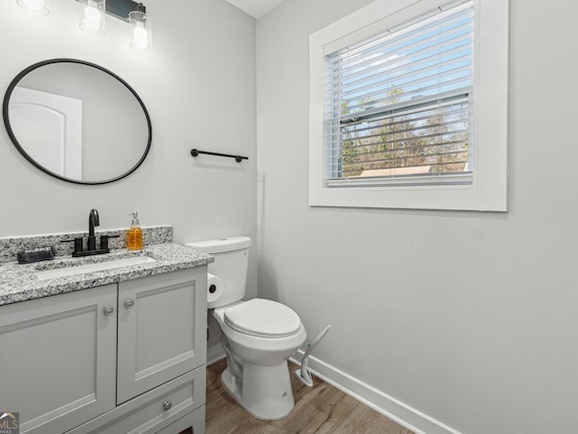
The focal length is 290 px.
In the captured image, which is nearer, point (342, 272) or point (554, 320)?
point (554, 320)

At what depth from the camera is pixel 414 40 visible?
1.47m

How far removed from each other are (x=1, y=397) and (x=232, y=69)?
6.78 feet

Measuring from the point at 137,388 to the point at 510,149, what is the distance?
5.87ft

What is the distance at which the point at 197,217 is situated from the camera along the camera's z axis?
75.0 inches

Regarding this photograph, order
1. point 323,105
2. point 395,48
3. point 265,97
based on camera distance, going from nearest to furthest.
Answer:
point 395,48, point 323,105, point 265,97

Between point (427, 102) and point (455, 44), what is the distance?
0.84 ft

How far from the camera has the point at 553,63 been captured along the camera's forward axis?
3.67ft

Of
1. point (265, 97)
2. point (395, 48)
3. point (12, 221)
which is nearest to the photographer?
point (12, 221)

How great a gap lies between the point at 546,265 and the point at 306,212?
1204 mm

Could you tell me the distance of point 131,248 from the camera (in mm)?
1516

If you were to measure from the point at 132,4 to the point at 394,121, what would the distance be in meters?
1.54

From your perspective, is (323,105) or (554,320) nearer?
(554,320)

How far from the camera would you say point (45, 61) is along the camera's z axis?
4.30ft

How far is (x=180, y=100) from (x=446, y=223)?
1.65m

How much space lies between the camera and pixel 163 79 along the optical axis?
172 centimetres

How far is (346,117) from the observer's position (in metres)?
1.75

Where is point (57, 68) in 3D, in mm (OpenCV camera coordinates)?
(-1099, -703, 1353)

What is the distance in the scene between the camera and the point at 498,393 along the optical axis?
1272 mm

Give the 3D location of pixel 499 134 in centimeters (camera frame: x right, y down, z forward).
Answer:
(85, -33, 122)

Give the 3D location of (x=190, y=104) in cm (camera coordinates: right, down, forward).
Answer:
(-63, -72, 185)

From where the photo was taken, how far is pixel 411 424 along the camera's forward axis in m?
1.50

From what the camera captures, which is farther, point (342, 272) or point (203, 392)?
point (342, 272)
